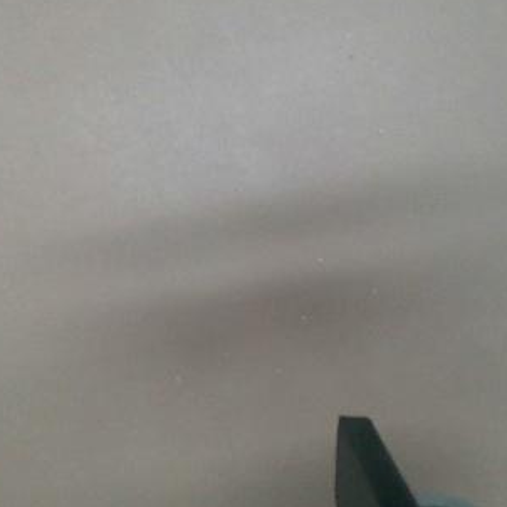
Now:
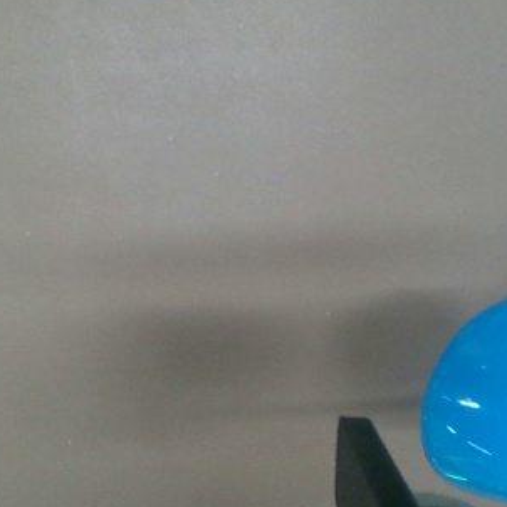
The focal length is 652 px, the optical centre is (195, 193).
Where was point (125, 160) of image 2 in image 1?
[275, 289]
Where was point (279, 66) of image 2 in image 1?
[431, 168]
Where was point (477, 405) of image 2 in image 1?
out of view
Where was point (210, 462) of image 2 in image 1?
out of view
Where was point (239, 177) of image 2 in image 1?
[402, 292]
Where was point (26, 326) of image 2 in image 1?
[189, 478]
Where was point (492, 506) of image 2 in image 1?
out of view
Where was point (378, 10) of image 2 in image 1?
out of view
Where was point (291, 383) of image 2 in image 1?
out of view
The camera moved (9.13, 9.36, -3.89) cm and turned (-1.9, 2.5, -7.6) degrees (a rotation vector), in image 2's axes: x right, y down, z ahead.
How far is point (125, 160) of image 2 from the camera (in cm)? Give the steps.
Same point in image 1: (275, 289)
Lens distortion: small
With the camera's turn undone = (275, 289) rotated by (1.9, -2.5, 7.6) degrees = (234, 274)
Shift in y = 274 - 160 = 114 px
Pixels from centre = 274 - 193 = 81 px
Depth = (focal length * move down - pixels from centre * move ahead) / shift = (652 * 9.36 - 81 * (-3.89)) / 114 = (6102.72 - (-315.09)) / 114 = 6417.81 / 114 = 56.3 cm
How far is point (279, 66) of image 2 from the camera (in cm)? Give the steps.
Same point in image 1: (431, 168)
Lens distortion: small
With the camera's turn undone = (431, 168) rotated by (1.9, -2.5, 7.6) degrees = (402, 176)
Shift in x = 402 - 279 = 123 px
Pixels from centre = 402 - 195 = 207 px
Depth = (focal length * move right - pixels from centre * move ahead) / shift = (652 * 9.13 - 207 * (-3.89)) / 123 = (5952.76 - (-805.23)) / 123 = 6757.99 / 123 = 54.9 cm
